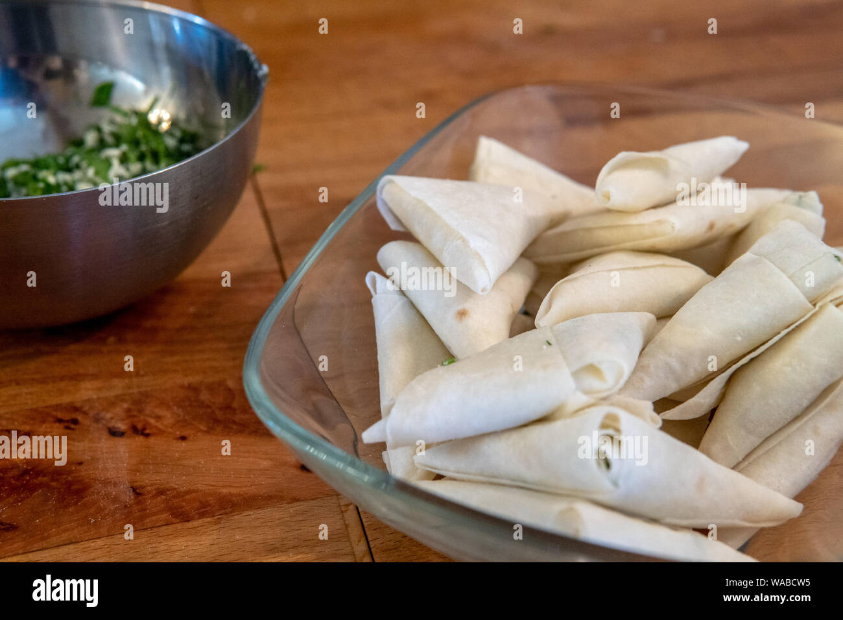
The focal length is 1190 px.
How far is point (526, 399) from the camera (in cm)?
36.2
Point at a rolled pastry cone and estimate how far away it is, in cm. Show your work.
Position in the image: (615, 471)
Edges: (419, 454), (800, 505)
Span in the image = sqrt((800 - 419)^2 + (505 - 454)^2) = 384 px
True span ≈ 11.5 cm
Depth = focal length * true span / span in the image = 1190 * 11.5 / 384 = 35.6 cm
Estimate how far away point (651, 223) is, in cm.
45.2
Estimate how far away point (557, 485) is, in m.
0.352
